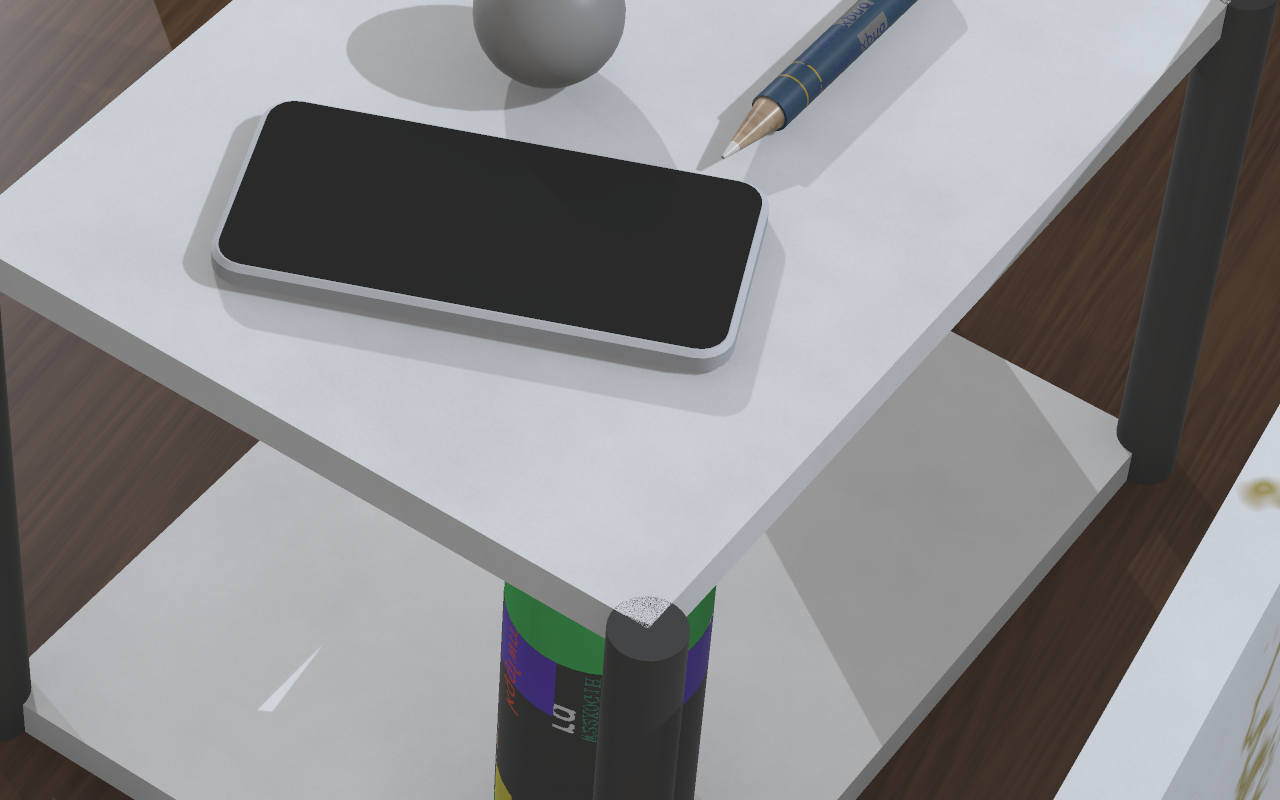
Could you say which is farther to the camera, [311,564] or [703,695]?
[311,564]

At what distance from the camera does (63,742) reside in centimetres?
126.1

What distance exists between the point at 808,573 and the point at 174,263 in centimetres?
28.0

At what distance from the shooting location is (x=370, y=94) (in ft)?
3.834

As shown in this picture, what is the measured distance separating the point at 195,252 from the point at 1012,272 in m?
0.395

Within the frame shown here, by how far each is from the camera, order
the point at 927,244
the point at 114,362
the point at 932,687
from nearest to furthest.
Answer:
1. the point at 927,244
2. the point at 932,687
3. the point at 114,362

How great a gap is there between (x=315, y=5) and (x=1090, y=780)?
1.343ft

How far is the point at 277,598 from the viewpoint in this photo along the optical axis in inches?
51.01

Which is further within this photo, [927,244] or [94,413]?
[94,413]

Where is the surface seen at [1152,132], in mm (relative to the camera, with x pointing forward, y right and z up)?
(1482, 182, 95)

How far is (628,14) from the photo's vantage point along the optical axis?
1.197m

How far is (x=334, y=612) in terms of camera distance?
129.3 centimetres

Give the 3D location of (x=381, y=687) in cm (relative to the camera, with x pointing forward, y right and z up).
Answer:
(127.4, -7.9, -8.8)

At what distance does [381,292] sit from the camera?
110.5cm

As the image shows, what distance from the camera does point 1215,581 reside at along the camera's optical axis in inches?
36.43

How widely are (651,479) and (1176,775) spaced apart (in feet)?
0.737

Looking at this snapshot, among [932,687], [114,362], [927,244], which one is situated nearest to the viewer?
[927,244]

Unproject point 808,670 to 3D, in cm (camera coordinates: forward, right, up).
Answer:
(128.8, 5.2, -8.4)

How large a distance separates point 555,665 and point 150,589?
0.640ft

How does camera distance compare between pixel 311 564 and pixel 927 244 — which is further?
pixel 311 564

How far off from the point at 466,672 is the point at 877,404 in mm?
220

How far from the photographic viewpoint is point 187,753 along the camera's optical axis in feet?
4.109

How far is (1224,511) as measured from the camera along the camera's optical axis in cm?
94.0
